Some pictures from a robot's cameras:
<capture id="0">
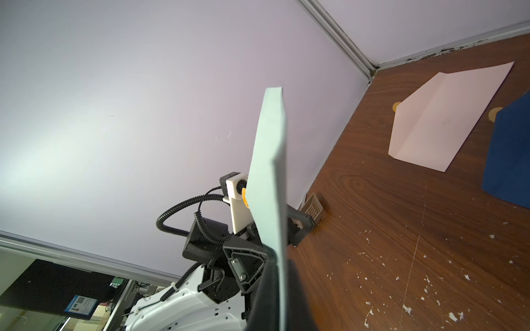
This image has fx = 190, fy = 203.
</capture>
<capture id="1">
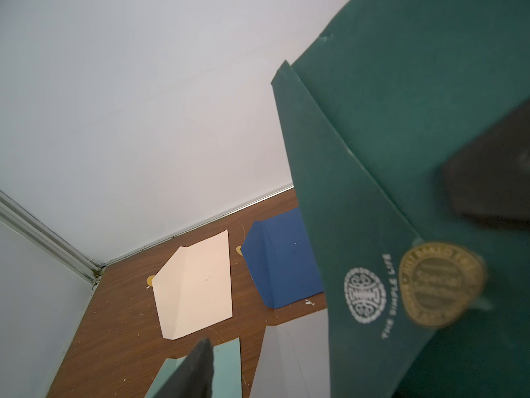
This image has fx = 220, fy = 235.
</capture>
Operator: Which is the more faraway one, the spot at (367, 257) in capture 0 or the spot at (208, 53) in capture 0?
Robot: The spot at (208, 53) in capture 0, by depth.
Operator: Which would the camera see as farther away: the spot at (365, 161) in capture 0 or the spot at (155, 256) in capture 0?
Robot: The spot at (155, 256) in capture 0 is the farther one.
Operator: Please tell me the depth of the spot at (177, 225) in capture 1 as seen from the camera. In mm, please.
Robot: About 633 mm.
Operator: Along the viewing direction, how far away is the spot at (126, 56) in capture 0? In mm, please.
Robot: 513 mm or so.
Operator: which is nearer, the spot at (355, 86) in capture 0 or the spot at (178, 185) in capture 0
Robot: The nearer one is the spot at (178, 185) in capture 0.
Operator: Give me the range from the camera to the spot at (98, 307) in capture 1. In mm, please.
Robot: Looks like 507 mm.
